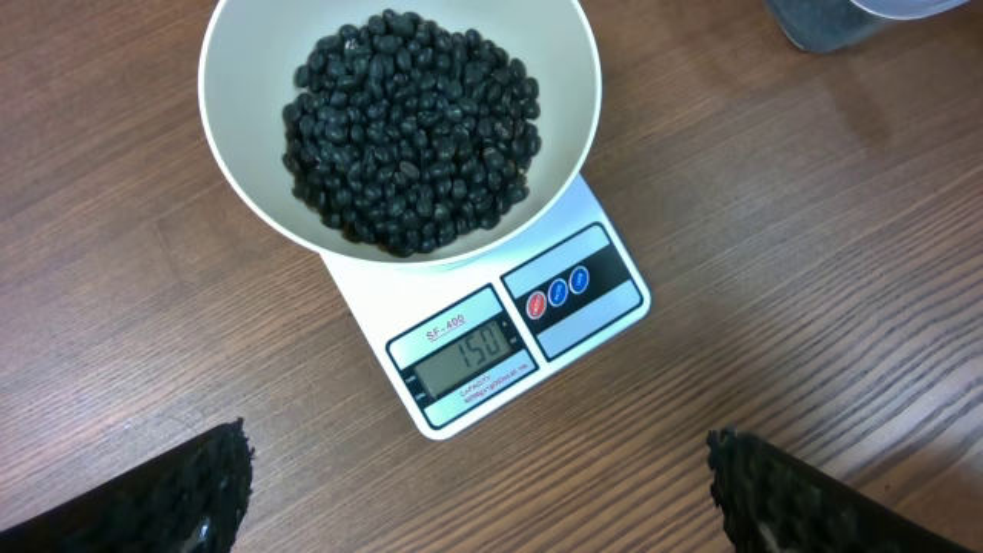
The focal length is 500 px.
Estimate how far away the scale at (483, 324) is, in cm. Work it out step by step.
Actual size ≈ 15.1 cm
Opposite edges: (375, 354), (608, 220)
Size in pixels = √((608 − 375)² + (354 − 220)²) = 269 px
Depth = focal length × actual size / size in pixels = 500 × 15.1 / 269 = 28.1 cm
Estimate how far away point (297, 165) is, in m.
0.250
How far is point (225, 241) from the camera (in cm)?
29.2
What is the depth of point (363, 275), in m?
0.272
